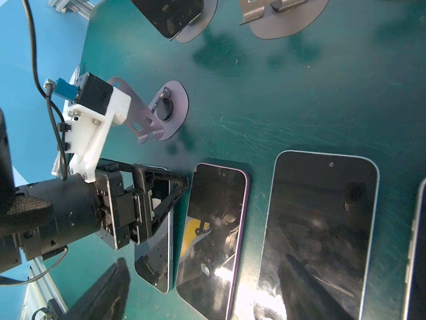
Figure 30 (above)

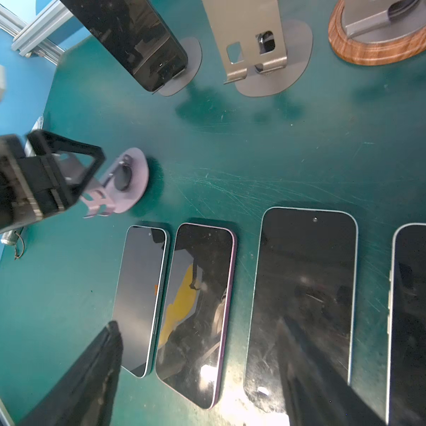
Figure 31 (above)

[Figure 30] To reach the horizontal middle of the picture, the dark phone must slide left.
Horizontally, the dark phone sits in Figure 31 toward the left.
